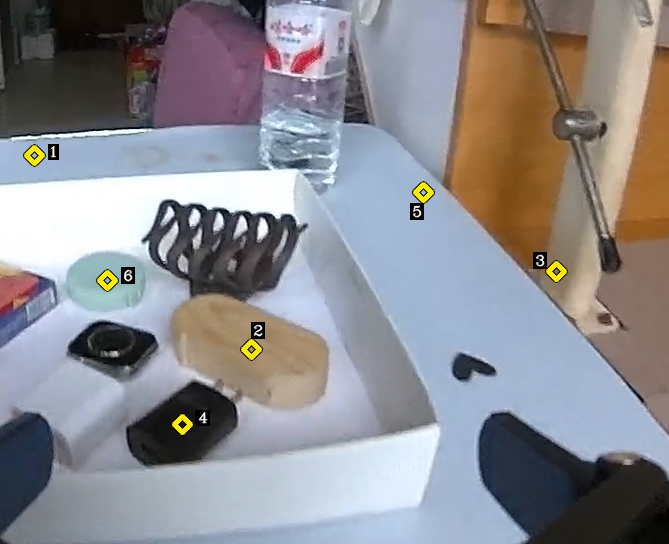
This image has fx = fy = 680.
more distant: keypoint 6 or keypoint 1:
keypoint 1
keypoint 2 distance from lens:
34.2 cm
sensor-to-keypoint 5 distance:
59.2 cm
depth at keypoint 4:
29.4 cm
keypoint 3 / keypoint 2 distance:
28.8 cm
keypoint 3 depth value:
52.5 cm
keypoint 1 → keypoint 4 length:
42.8 cm
